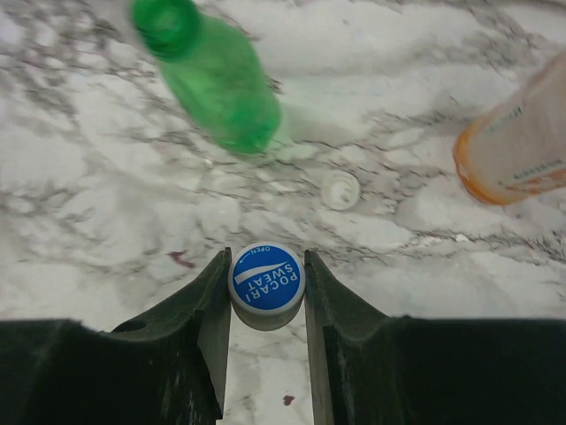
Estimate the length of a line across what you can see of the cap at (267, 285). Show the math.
Physical size ≈ 3.4 cm
Endpoints: (267, 242), (267, 330)
Apparent size = 330 − 242 = 88 px
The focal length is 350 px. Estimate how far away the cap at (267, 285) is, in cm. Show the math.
Distance from the camera = focal length × physical size ÷ apparent size = 350 × 3.4 ÷ 88 = 13.5 cm
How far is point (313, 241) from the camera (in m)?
0.286
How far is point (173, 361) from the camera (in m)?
0.070
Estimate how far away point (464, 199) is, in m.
0.270
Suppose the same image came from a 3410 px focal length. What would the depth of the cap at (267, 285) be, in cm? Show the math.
Distance from the camera = focal length × physical size ÷ apparent size = 3410 × 3.4 ÷ 88 = 131.8 cm
